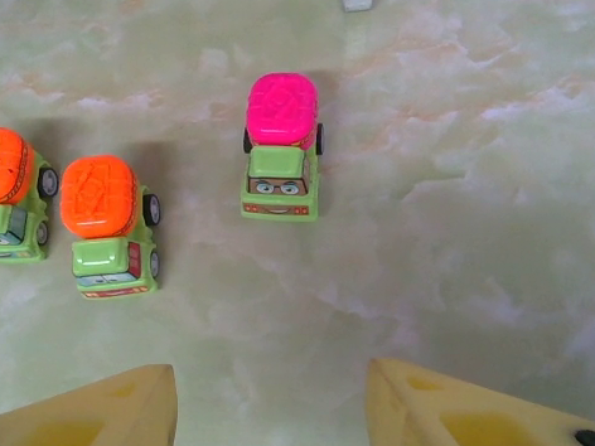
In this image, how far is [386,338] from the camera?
0.602 feet

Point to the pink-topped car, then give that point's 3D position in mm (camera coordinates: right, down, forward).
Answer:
(281, 149), at (-6, -26, 172)

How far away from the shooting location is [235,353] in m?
0.185

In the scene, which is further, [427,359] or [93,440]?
[427,359]

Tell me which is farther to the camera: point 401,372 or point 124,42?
point 124,42

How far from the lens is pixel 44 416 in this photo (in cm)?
7.0

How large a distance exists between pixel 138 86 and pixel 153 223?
7.0cm

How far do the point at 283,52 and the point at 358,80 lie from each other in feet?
0.120

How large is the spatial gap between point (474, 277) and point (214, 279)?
0.098 m

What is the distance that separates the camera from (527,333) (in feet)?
0.595

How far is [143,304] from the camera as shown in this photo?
0.629 ft

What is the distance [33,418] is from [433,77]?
192 millimetres

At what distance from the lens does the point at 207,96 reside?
214 millimetres

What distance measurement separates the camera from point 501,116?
203mm

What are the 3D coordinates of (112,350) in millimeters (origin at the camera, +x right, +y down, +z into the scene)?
(-71, 49, 188)

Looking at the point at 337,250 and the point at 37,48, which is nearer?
the point at 337,250

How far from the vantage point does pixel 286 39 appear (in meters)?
0.219

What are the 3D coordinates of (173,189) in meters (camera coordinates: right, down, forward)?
(-0.052, -0.014, 0.204)
